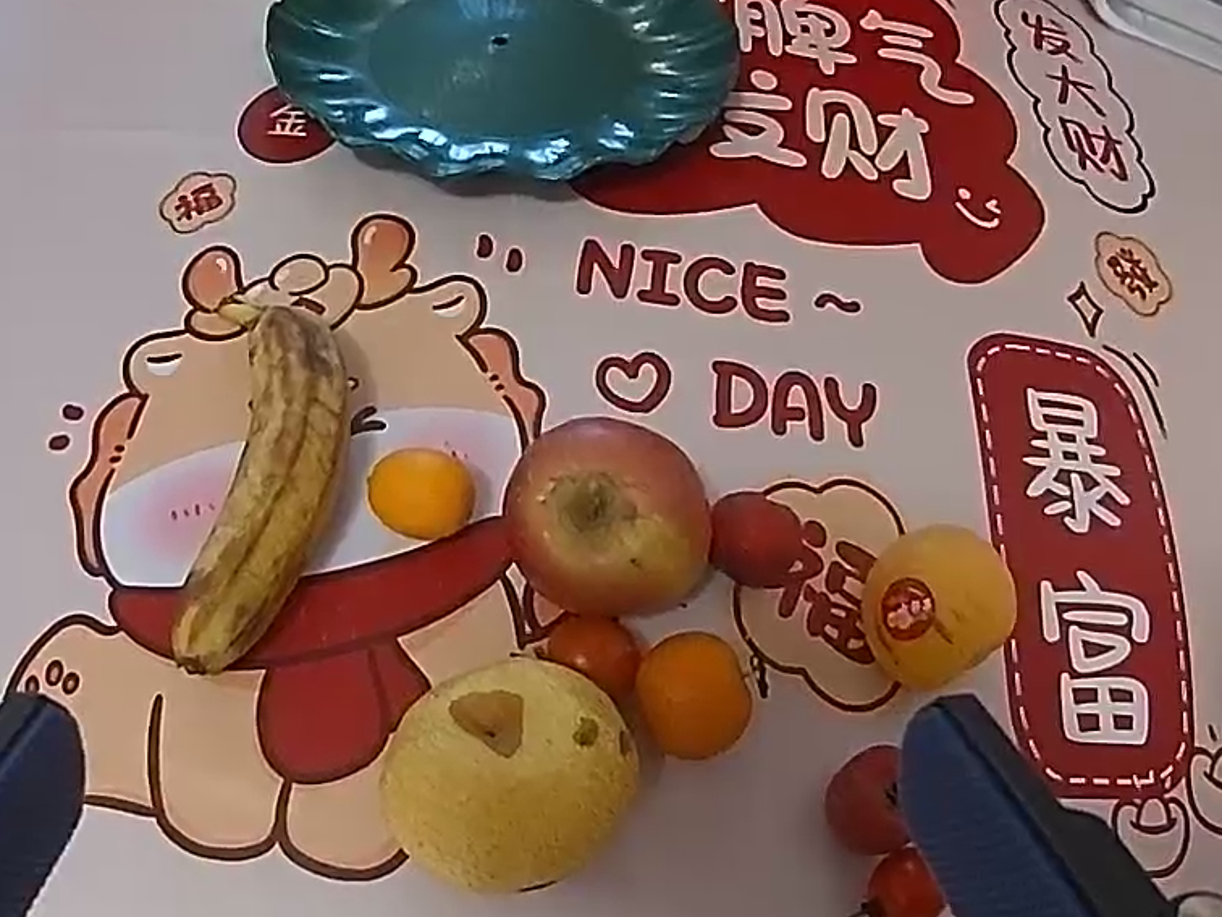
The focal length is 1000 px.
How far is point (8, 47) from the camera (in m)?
0.52
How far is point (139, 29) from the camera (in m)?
0.52
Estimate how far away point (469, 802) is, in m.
0.25
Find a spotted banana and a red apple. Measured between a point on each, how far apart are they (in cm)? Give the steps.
Spotted banana: pixel (248, 566), depth ≈ 31.2 cm
Red apple: pixel (608, 515), depth ≈ 30.1 cm
Difference in the image plane ≈ 11.5 cm
Depth difference = 31.2 - 30.1 = 1.1 cm
Total distance = √(difference in the image plane² + depth difference²) = √(11.5² + 1.1²) = 11.6 cm
